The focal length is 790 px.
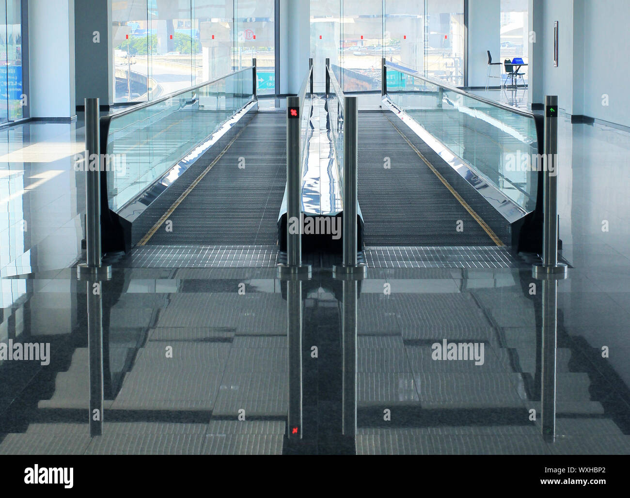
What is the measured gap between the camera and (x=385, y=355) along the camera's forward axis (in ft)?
11.7

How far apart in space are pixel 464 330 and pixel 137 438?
1.78 metres

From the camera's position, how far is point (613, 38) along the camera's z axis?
14.5 metres

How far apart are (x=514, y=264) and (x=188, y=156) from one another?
4382 millimetres

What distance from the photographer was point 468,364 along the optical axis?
11.5 feet

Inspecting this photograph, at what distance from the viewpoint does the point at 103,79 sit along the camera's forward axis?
1870 centimetres

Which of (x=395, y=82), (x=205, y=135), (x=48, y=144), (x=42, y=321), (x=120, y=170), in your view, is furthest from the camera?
(x=395, y=82)

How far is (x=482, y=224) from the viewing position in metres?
6.68

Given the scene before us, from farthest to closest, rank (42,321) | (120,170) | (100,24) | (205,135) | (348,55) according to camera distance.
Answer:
1. (348,55)
2. (100,24)
3. (205,135)
4. (120,170)
5. (42,321)

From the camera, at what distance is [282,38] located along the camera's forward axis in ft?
77.9

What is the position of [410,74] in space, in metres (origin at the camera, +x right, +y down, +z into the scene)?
(1.54, -2.83, 12.80)

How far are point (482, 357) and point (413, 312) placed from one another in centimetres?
70

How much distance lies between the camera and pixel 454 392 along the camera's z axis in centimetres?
319

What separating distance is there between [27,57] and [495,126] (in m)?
12.6

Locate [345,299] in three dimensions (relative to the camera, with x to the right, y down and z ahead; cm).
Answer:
(17, 28, 445)

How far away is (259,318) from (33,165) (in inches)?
285

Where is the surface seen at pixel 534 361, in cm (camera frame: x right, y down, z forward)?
(97, 50, 349)

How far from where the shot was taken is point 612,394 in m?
3.13

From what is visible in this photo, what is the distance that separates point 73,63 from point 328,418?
15500 millimetres

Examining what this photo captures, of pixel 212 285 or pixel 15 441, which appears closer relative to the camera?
pixel 15 441

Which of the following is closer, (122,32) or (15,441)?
(15,441)

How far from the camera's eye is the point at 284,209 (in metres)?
5.82
